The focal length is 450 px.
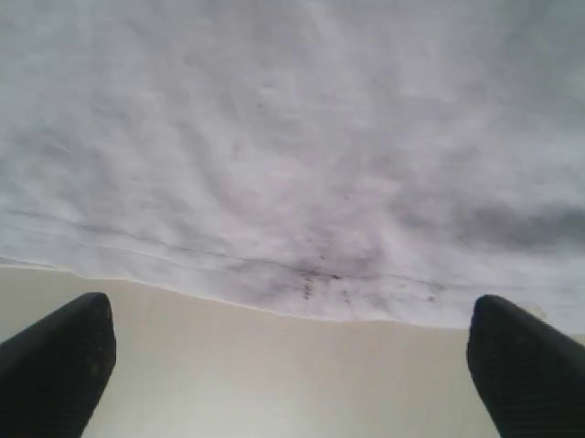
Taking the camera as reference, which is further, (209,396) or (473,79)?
(209,396)

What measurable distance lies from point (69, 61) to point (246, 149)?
0.073 meters

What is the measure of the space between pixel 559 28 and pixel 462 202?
0.218ft

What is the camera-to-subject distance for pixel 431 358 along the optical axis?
0.628 feet

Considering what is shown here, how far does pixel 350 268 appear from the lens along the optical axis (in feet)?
0.602

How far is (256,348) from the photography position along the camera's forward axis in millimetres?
197

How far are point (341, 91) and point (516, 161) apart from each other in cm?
6.9

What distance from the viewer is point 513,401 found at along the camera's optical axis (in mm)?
100

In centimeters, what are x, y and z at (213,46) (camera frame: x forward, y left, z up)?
(16.6, 2.8, 5.6)

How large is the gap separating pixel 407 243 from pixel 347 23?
0.282 ft

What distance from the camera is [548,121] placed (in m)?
0.160

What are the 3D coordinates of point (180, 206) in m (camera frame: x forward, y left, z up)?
(0.182, 0.044, -0.003)

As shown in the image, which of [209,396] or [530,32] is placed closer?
[530,32]

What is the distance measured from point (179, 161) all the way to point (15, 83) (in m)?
0.067

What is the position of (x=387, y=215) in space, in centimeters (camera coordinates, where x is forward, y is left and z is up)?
(17.6, -3.8, -0.6)

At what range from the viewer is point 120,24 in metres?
0.166

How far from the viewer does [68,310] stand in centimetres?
10.2

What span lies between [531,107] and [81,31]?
165mm

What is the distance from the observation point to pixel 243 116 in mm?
171

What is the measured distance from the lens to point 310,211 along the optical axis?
178 millimetres
